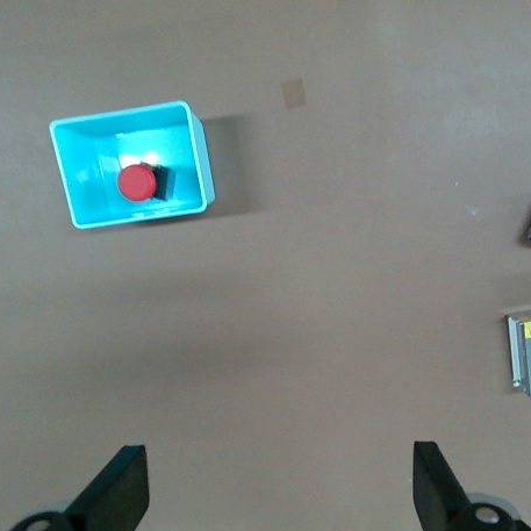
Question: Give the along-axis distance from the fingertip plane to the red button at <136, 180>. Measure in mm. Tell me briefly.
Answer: Something like 298 millimeters.

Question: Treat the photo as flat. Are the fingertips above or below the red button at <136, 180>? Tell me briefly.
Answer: The fingertips appear below the red button at <136, 180> in the photo.

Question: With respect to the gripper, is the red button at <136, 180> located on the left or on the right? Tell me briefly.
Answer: Confirmed: left.

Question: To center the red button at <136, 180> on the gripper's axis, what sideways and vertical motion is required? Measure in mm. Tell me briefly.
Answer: You'd move 165 millimeters to the left and 140 millimeters up.

